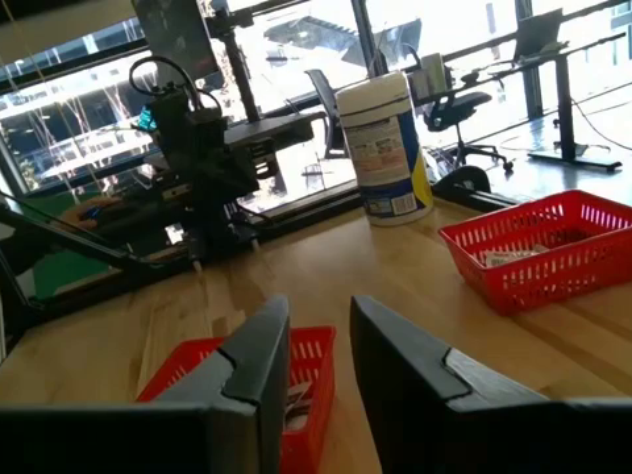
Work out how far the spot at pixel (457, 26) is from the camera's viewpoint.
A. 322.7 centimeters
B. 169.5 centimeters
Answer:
A
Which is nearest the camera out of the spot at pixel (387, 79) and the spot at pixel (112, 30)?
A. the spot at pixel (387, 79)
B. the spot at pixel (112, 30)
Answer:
A
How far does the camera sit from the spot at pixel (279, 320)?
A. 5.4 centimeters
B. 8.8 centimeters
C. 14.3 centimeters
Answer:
B
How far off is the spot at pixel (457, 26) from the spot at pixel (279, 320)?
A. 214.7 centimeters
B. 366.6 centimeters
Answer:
B
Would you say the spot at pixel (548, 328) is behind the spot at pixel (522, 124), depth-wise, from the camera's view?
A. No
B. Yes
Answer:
A
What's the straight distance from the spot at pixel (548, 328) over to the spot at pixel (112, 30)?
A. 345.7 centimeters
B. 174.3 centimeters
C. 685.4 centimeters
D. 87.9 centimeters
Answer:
A
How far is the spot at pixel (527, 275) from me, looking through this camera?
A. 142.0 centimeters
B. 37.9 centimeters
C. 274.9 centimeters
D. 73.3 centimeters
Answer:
B
